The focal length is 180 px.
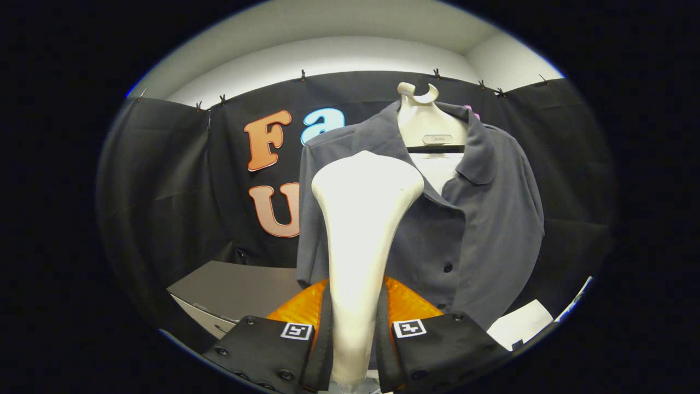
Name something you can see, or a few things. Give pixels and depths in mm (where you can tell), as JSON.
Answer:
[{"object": "white hanger", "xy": [424, 120]}, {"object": "white ceiling", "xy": [339, 33]}, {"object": "grey button-up shirt", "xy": [481, 219], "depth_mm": 235}, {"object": "smooth white plastic garment steamer", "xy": [364, 219], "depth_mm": 121}]

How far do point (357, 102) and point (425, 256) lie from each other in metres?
0.99

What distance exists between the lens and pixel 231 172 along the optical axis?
94.5cm

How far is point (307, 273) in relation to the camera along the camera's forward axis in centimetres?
21.8

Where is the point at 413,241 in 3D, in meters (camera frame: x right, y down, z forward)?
(0.084, 0.061, 0.242)

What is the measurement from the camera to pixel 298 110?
2.880 ft

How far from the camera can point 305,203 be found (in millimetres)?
248

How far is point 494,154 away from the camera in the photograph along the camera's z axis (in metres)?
0.22

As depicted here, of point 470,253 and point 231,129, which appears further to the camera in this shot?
point 231,129

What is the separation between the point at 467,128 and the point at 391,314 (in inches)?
13.23

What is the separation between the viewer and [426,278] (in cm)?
24.2

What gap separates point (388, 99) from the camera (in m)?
0.86

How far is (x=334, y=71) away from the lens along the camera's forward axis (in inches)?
33.67

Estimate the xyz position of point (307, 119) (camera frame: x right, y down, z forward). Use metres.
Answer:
(-0.266, -0.548, 0.884)

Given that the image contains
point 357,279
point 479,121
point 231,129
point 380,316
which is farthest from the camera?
point 231,129

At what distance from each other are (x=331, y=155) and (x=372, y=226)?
17.9cm

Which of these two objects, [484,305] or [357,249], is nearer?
[357,249]

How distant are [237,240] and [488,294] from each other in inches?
51.67
